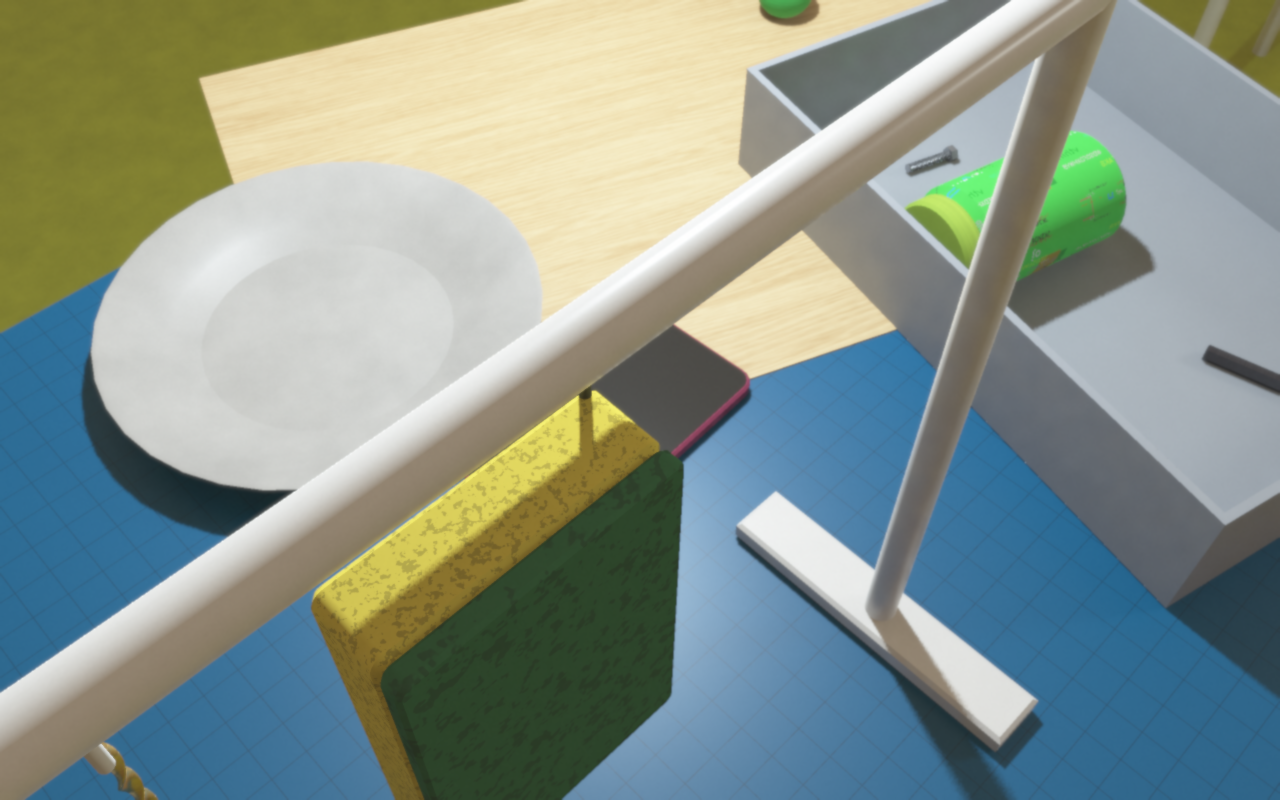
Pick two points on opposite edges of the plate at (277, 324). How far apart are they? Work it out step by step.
True size ≈ 24.6 cm
Edge pixels: (123, 430), (472, 191)
Size in the image = √((472 - 123)² + (430 - 191)²) = 423 px
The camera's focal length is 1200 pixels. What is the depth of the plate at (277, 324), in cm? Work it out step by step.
Depth = focal length × true size / size in the image = 1200 × 24.6 / 423 = 69.8 cm
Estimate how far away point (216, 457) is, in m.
0.618
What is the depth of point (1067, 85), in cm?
32.9
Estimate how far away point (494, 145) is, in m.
0.800
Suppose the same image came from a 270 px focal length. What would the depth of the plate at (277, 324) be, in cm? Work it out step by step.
Depth = focal length × true size / size in the image = 270 × 24.6 / 423 = 15.7 cm
